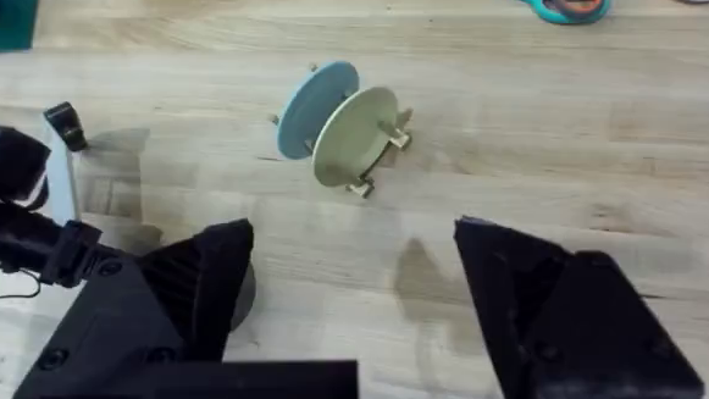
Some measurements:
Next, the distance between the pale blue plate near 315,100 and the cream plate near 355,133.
Around 2.0 in.

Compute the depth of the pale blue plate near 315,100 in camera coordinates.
Around 16.6 in.

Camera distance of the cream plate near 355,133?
Approximately 17.2 in.

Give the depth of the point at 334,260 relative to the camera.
About 19.5 in from the camera.

